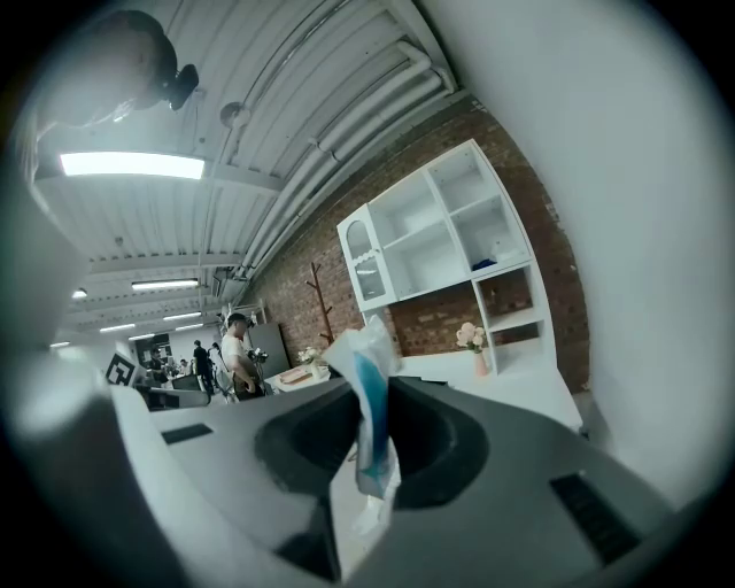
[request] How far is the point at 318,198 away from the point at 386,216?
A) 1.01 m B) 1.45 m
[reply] A) 1.01 m
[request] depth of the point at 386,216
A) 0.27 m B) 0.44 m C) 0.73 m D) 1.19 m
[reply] D) 1.19 m
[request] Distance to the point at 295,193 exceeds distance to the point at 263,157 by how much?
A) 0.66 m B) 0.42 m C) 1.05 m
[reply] B) 0.42 m
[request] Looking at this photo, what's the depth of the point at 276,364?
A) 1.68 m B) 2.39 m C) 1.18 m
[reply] B) 2.39 m
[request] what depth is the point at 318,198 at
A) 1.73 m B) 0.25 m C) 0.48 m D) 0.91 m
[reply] A) 1.73 m
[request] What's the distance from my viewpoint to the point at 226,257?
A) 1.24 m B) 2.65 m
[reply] B) 2.65 m
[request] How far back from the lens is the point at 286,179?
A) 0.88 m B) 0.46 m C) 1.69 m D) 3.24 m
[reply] C) 1.69 m
